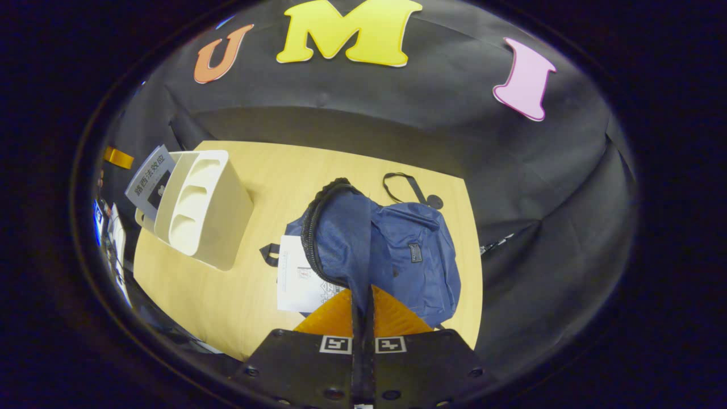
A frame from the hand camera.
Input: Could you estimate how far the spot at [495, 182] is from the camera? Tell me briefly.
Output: The spot at [495, 182] sits about 52.0 centimeters away.
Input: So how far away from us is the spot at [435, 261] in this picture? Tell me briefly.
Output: About 37.4 centimeters from the camera.
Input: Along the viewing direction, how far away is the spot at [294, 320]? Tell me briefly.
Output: Maybe 31.7 centimeters.
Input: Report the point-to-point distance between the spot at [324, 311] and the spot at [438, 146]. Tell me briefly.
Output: roughly 55.9 centimeters
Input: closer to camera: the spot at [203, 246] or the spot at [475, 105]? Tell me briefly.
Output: The spot at [203, 246], by the look of it.
